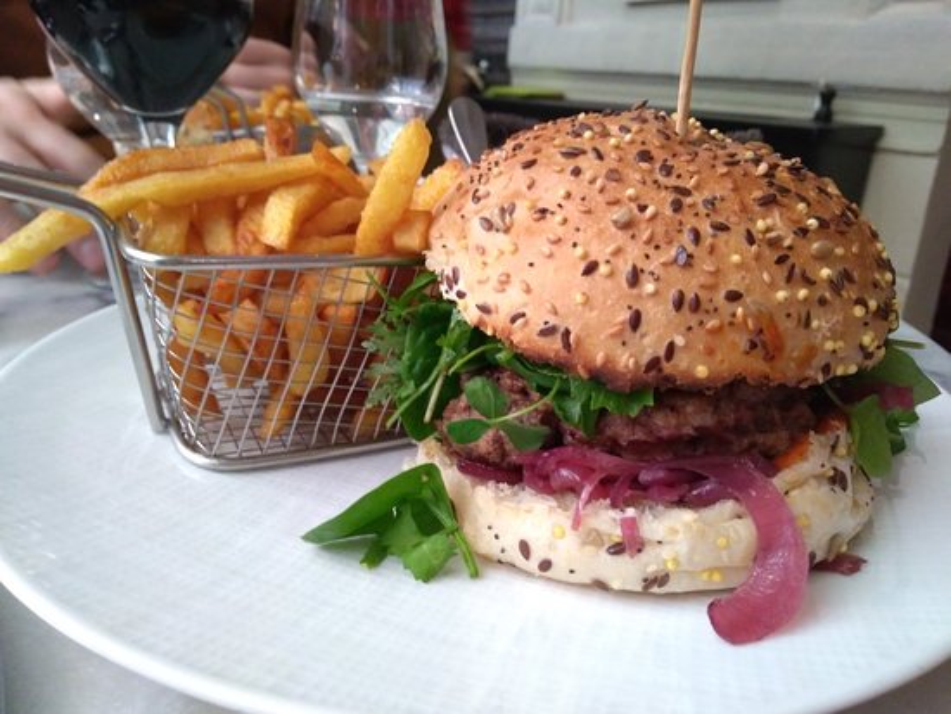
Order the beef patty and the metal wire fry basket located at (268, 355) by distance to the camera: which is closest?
The beef patty.
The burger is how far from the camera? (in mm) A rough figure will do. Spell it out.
Two hundred ninety-four millimetres.
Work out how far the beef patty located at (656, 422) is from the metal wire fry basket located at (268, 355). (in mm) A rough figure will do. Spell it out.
One hundred thirteen millimetres.
